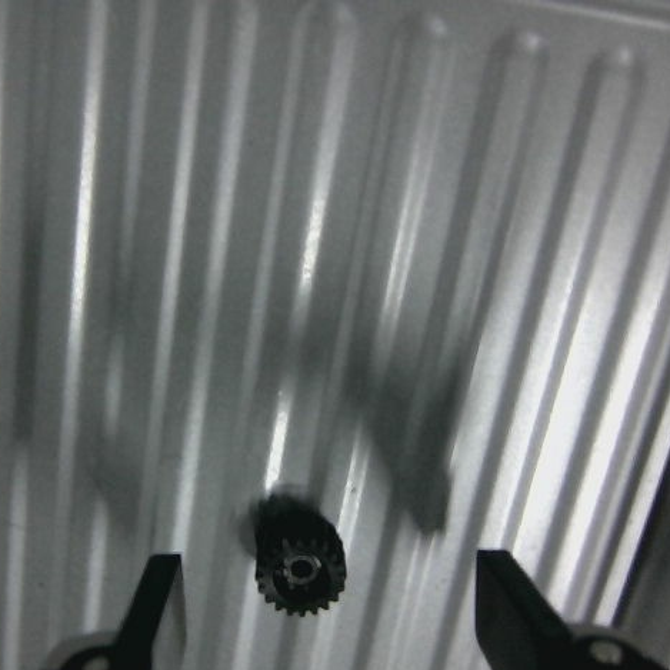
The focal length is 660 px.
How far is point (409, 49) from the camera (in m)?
0.137
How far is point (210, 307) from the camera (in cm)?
15.2
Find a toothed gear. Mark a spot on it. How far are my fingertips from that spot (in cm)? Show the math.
Where the fingertips would meet: pixel (327, 582), depth ≈ 16.0 cm
Toothed gear: pixel (299, 546), depth ≈ 15.8 cm
Forward = object depth − fingertip depth = 15.8 − 16.0 = -0.2 cm
Right of the fingertips ≈ -0.7 cm
Down from the fingertips ≈ -0.9 cm
Distance = √(forward² + right² + down²) = √((-0.2)² + (-0.7)² + (-0.9)²) = 1.2 cm
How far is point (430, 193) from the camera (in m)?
0.145
